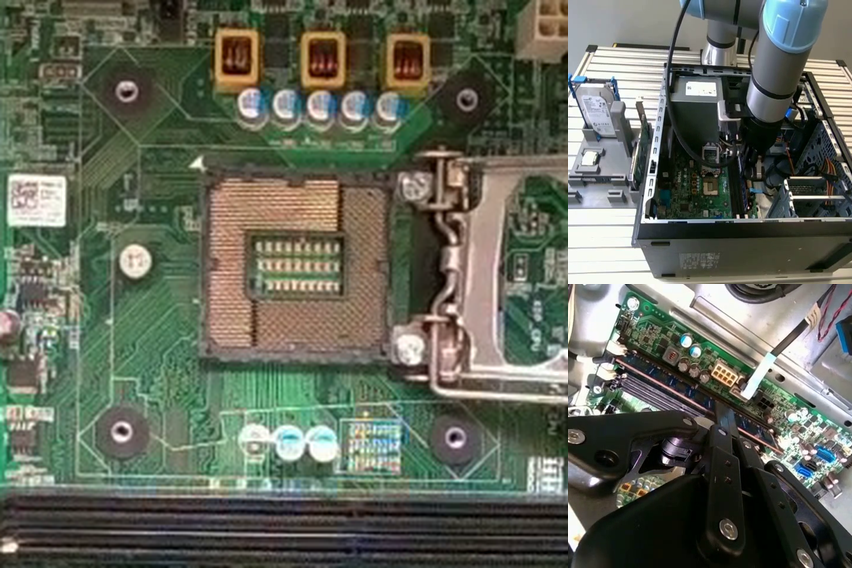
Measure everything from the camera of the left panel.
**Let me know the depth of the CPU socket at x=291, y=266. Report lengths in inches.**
7.9

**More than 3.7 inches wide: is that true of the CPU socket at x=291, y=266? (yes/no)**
no

